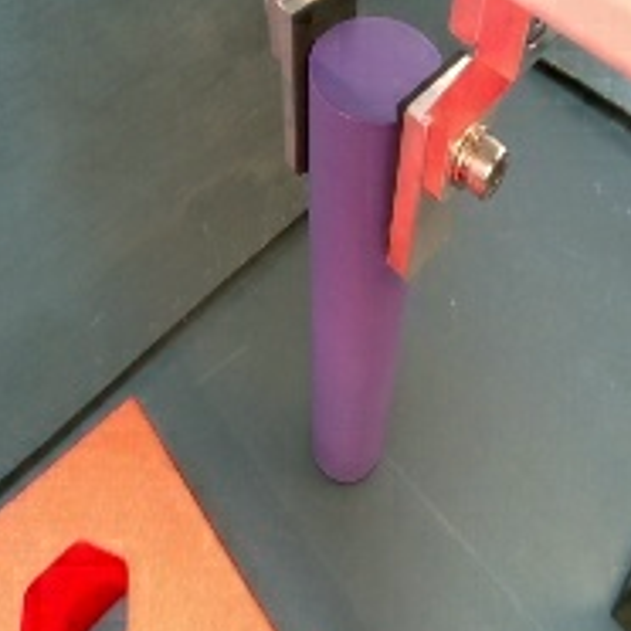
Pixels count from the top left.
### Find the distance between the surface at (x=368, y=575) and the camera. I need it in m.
0.222 metres

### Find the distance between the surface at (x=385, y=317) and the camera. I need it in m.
0.163 metres

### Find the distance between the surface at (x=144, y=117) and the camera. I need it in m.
0.260 metres

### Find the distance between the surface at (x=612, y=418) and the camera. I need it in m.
0.251 metres

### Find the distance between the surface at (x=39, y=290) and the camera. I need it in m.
0.240 metres

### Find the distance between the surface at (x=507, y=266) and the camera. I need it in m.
0.296 metres

